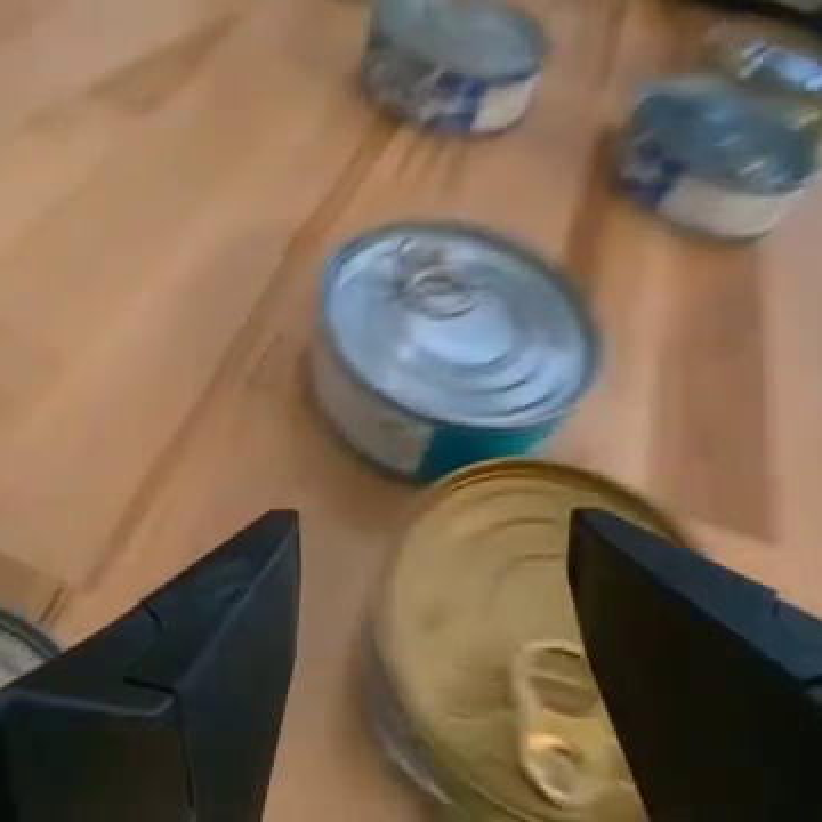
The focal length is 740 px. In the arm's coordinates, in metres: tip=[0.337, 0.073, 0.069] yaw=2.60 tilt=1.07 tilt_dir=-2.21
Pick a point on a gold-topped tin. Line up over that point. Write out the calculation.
Gold-topped tin: at (480, 658)
Going straight down, the gripper lands at: (353, 721)
Gap right in the picture: about 0.022 m
Gap up in the picture: about 0.005 m
Picture right, in the arm's axes = (cos(yaw), sin(yaw)) = (cos(2.60), sin(2.60)) = (-0.857, 0.516)
Picture up, in the arm's axes = (-sin(yaw), cos(yaw)) = (-0.516, -0.857)
Move = gap right * picture right + gap up * picture up = 0.022 * (-0.857, 0.516) + 0.005 * (-0.516, -0.857) = (-0.021, 0.007) m
Target = tip + move = (0.337, 0.073) + (-0.021, 0.007) = (0.316, 0.080) m
Length of the move = sqrt((-0.021)^2 + 0.007^2) = 0.022 m
Lined up to begin with (within 0.02 m)? 0.022 >= 0.02, so no
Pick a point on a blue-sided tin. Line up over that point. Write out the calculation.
Blue-sided tin: at (455, 355)
Going straight down, the gripper lands at: (353, 721)
Gap right in the picture: about 0.022 m
Gap up in the picture: about 0.093 m
Picture right, in the arm's axes = (cos(yaw), sin(yaw)) = (cos(2.60), sin(2.60)) = (-0.857, 0.516)
Picture up, in the arm's axes = (-sin(yaw), cos(yaw)) = (-0.516, -0.857)
Move = gap right * picture right + gap up * picture up = 0.022 * (-0.857, 0.516) + 0.093 * (-0.516, -0.857) = (-0.067, -0.068) m
Target = tip + move = (0.337, 0.073) + (-0.067, -0.068) = (0.270, 0.005) m
Length of the move = sqrt((-0.067)^2 + (-0.068)^2) = 0.095 m
Lined up to begin with (within 0.02 m)? 0.095 >= 0.02, so no
